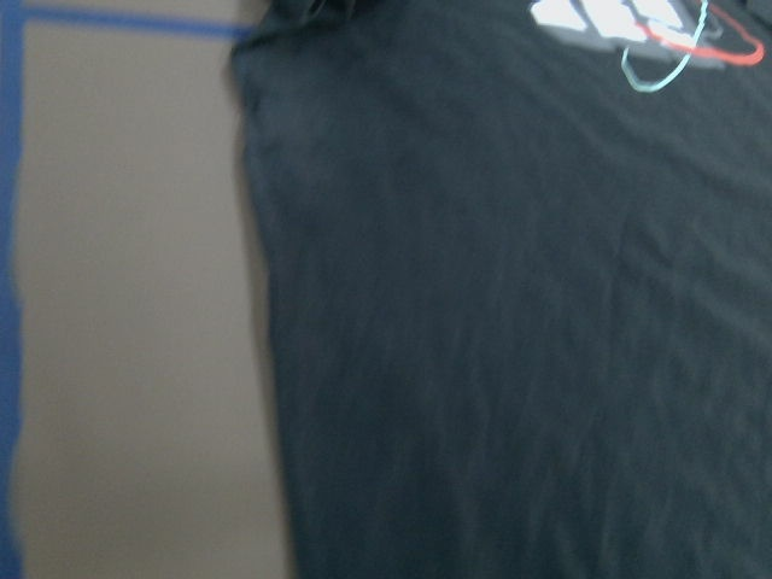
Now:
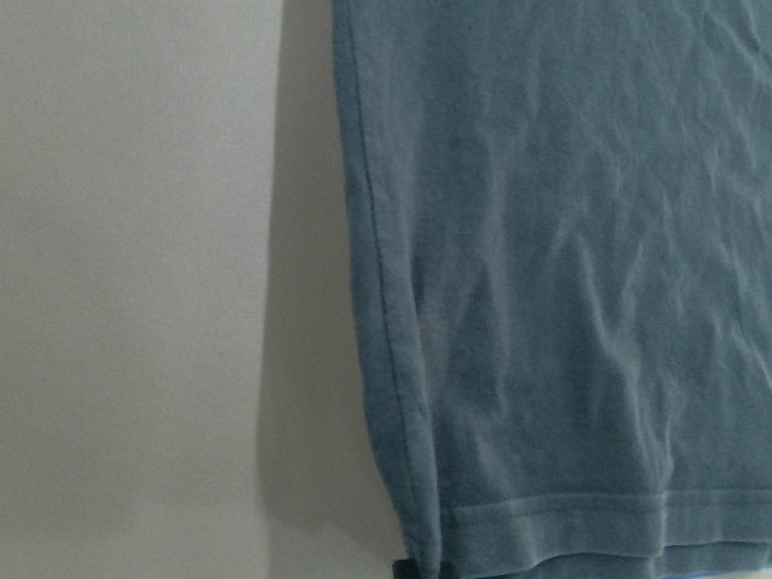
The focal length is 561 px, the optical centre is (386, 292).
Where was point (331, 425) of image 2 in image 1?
out of view
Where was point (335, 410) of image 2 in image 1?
out of view
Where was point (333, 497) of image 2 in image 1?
out of view
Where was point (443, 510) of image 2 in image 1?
out of view
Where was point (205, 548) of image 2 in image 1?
out of view
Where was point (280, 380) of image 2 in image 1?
out of view
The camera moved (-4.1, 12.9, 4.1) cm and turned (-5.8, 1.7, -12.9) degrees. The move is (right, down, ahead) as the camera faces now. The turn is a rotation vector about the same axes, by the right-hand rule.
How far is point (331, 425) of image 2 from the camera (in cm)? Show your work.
Same point in image 1: out of view, so can't triangulate
Depth ~ 17.7 cm
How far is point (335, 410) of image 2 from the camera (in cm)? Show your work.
Same point in image 1: out of view, so can't triangulate
Depth ~ 17.8 cm
